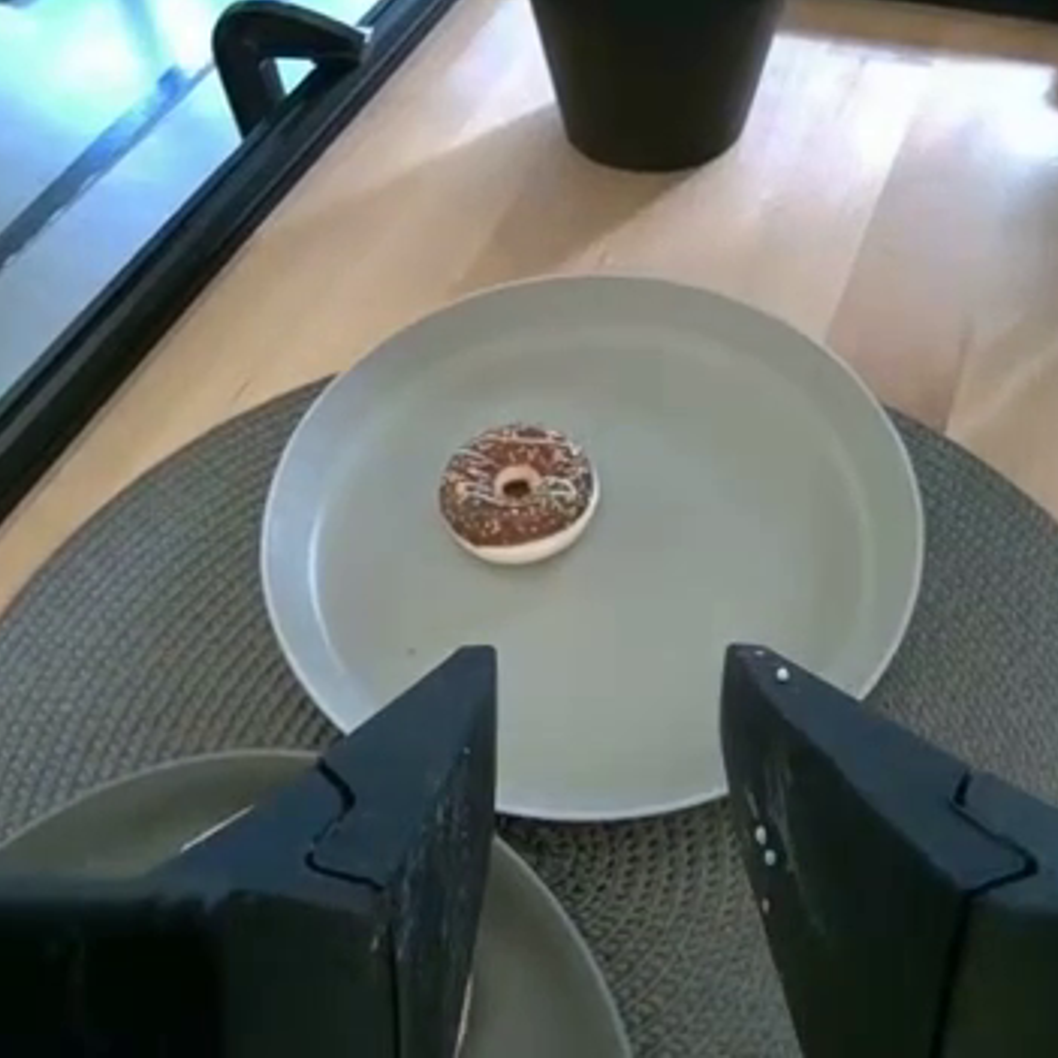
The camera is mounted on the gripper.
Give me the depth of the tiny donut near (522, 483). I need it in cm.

30.5 centimetres

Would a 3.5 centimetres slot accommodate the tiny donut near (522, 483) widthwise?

no

